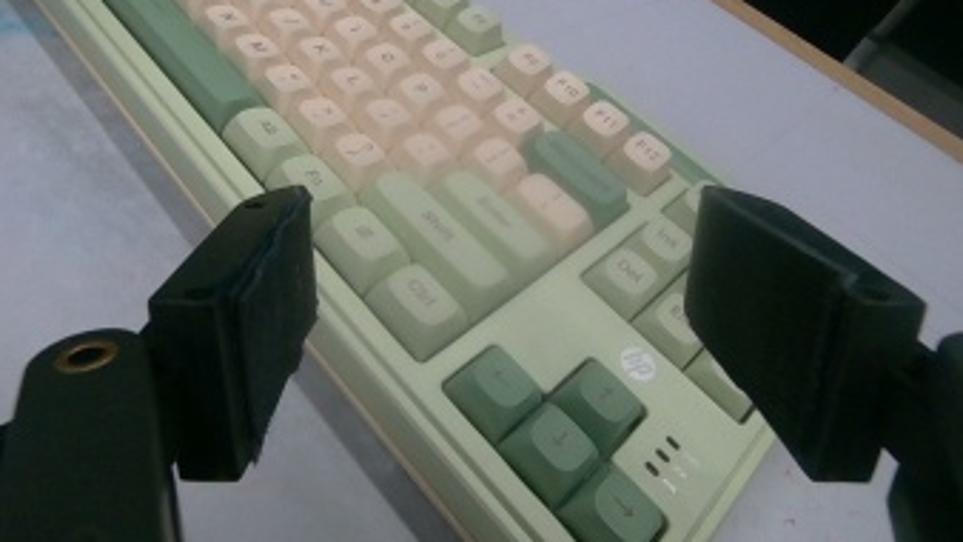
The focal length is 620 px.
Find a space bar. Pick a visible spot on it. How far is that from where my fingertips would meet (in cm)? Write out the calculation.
Where the fingertips would meet: pixel (500, 247), depth ≈ 11.2 cm
Space bar: pixel (212, 84), depth ≈ 19.1 cm
Forward = object depth − fingertip depth = 19.1 − 11.2 = 7.9 cm
Right of the fingertips ≈ -8.3 cm
Down from the fingertips ≈ -4.6 cm
Distance = √(forward² + right² + down²) = √(7.9² + (-8.3)² + (-4.6)²) = 12.3 cm
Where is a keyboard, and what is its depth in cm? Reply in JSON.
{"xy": [303, 64], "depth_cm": 21.3}
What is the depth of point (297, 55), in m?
0.213
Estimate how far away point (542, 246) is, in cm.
17.9
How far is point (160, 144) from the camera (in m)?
0.193
